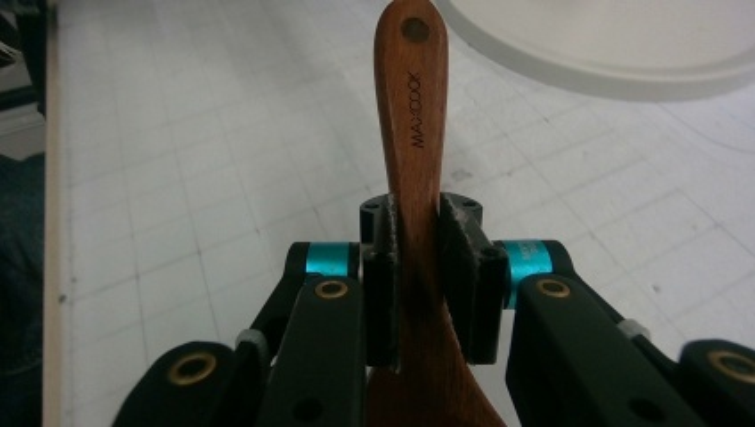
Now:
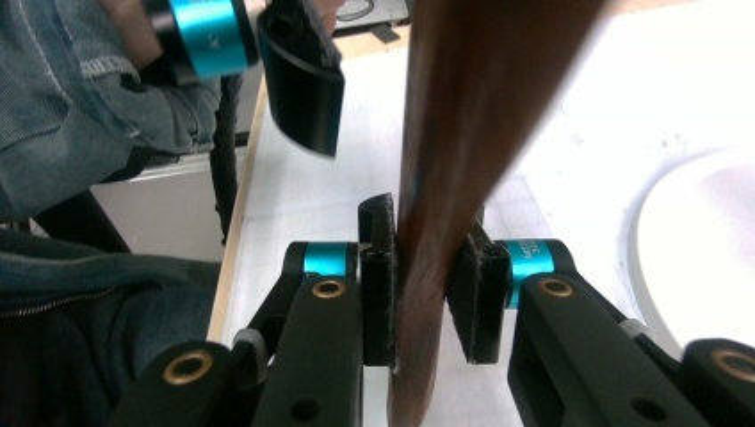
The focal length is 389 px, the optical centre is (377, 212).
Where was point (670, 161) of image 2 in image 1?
out of view
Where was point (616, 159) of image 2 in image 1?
out of view
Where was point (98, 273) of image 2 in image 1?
out of view
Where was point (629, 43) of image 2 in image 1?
out of view
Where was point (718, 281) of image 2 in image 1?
out of view
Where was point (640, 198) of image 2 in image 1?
out of view
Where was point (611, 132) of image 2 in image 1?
out of view
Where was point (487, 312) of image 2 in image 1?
on the gripper
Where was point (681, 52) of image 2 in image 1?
out of view
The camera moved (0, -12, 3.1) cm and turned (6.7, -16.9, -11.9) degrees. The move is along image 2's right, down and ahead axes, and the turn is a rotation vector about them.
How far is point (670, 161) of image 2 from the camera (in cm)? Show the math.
Same point in image 1: out of view, so can't triangulate
Estimated depth ≈ 25.1 cm
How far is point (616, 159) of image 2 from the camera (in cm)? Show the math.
Same point in image 1: out of view, so can't triangulate
Estimated depth ≈ 25.8 cm
